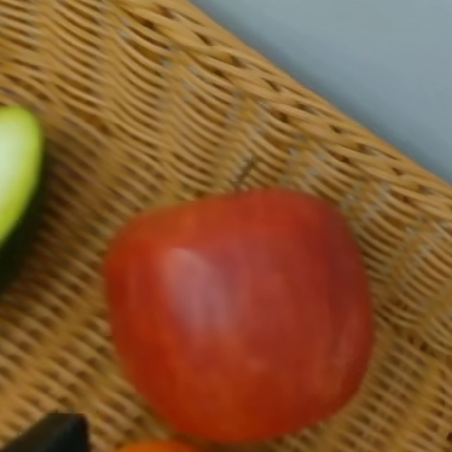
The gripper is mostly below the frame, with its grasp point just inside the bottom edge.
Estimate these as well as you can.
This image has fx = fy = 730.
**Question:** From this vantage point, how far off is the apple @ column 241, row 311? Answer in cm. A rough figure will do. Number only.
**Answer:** 19

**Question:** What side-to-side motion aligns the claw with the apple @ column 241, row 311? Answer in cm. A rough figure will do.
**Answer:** left: 3

